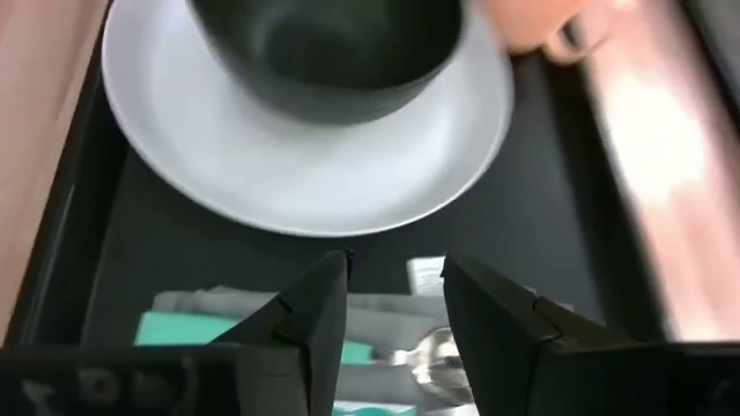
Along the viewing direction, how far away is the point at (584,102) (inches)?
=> 12.1 in
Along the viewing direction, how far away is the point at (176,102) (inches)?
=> 8.7 in
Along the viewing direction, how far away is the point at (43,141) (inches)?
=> 8.4 in
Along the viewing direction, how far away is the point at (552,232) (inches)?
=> 10.3 in
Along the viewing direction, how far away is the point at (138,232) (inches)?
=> 8.0 in
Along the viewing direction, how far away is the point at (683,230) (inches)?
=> 11.5 in
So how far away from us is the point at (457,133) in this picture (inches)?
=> 10.1 in
